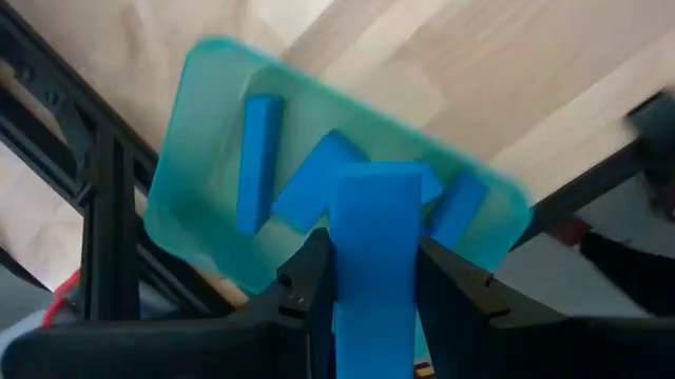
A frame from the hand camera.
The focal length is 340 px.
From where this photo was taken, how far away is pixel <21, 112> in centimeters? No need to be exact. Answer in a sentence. The estimated depth of pixel <21, 112> from the camera is 25 cm.
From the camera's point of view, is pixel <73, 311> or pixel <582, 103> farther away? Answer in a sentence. Between pixel <582, 103> and pixel <73, 311>, the object deeper in the scene is pixel <73, 311>.
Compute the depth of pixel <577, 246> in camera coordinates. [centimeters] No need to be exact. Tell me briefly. The z-distance from the camera to pixel <577, 246> is 23 cm.
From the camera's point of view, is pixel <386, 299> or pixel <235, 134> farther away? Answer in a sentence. Of the pair pixel <235, 134> and pixel <386, 299>, the one farther out is pixel <235, 134>.
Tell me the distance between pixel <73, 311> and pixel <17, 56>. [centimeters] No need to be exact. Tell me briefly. Straight-line distance, pixel <73, 311> to pixel <17, 56>: 18 cm.
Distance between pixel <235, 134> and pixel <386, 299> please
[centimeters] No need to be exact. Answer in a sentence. Measured point to point, pixel <235, 134> and pixel <386, 299> are 18 cm apart.
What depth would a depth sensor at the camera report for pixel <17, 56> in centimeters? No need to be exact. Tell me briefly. Judging by eye, pixel <17, 56> is 22 cm from the camera.
